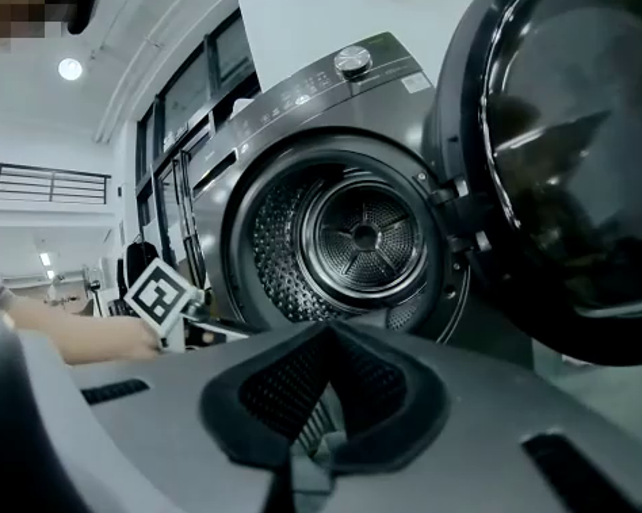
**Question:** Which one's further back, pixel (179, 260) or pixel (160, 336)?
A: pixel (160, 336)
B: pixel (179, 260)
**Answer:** B: pixel (179, 260)

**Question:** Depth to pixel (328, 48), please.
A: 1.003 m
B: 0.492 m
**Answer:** A: 1.003 m

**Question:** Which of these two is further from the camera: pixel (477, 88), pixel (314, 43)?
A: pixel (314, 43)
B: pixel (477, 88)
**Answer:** A: pixel (314, 43)

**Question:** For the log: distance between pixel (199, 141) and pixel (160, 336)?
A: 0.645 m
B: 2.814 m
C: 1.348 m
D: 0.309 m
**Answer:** B: 2.814 m

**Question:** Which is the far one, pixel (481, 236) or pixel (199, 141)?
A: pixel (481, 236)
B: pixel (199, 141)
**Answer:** B: pixel (199, 141)

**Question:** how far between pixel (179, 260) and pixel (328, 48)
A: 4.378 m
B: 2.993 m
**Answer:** B: 2.993 m

